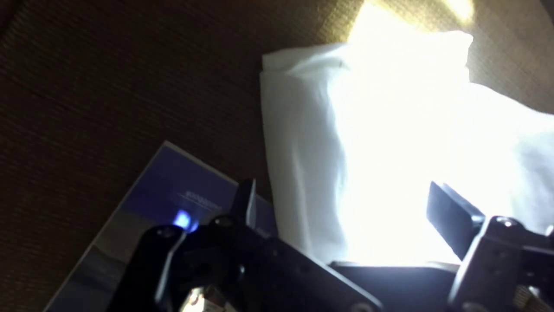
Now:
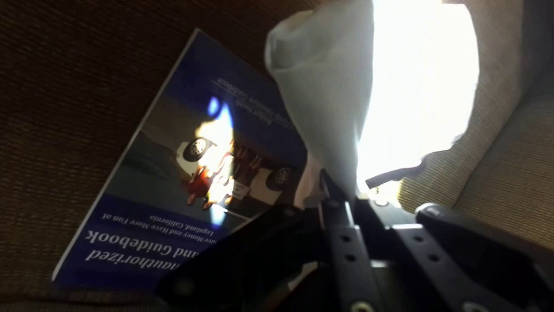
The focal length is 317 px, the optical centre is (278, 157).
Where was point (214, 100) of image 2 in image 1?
[181, 213]
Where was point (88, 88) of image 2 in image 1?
[44, 199]
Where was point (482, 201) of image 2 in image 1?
out of view
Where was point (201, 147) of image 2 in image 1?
hidden
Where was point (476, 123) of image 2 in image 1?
hidden
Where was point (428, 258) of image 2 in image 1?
on the gripper
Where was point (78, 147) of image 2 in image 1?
[27, 258]
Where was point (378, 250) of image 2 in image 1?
on the gripper
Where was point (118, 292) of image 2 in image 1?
out of view
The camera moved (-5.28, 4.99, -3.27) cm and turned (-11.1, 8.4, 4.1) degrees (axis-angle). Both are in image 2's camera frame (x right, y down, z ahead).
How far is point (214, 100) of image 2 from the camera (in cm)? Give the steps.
Match in image 1: (181, 213)
Lens distortion: small
Corrected for the turn = (181, 213) rotated by (11.1, -8.4, -4.1) degrees = (132, 161)
Parallax in x = 132 - 214 = -82 px
Pixels from centre = 132 - 278 = -146 px
Depth = (focal length × move right - pixels from centre × move ahead) / parallax = (317 × (-5.28) - (-146) × (-3.27)) / (-82) = (-1673.76 - 477.42) / (-82) = -2151.18 / (-82) = 26.2 cm
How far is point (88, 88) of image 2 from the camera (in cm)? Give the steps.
Match in image 1: (44, 199)
Lens distortion: small
Corrected for the turn = (44, 199) rotated by (11.1, -8.4, -4.1) degrees = (-31, 159)
Parallax in x = -31 - 88 = -119 px
Pixels from centre = -31 - 278 = -309 px
Depth = (focal length × move right - pixels from centre × move ahead) / parallax = (317 × (-5.28) - (-309) × (-3.27)) / (-119) = (-1673.76 - 1010.43) / (-119) = -2684.19 / (-119) = 22.6 cm
